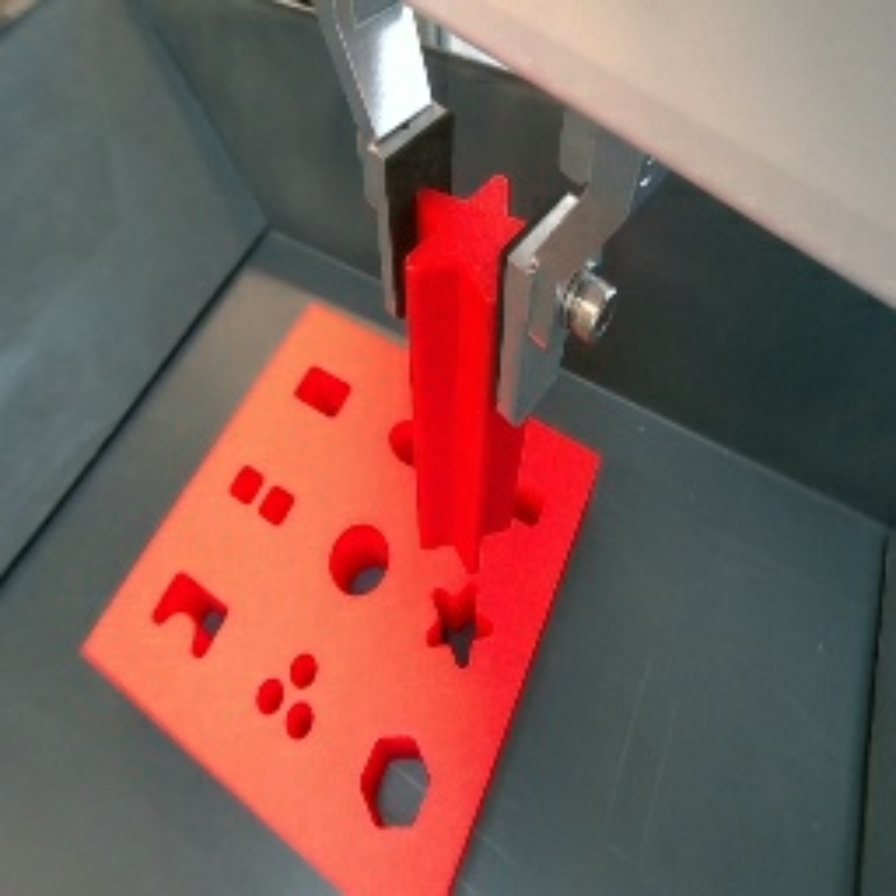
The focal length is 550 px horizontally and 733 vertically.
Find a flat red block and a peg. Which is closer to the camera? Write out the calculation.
Flat red block: at (211, 561), depth ≈ 32.9 cm
Peg: at (467, 369), depth ≈ 13.7 cm
Depths: 13.7 < 32.9
Closer to the camera: peg
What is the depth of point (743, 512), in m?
0.379
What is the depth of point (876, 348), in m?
0.312
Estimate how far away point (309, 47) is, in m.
0.378
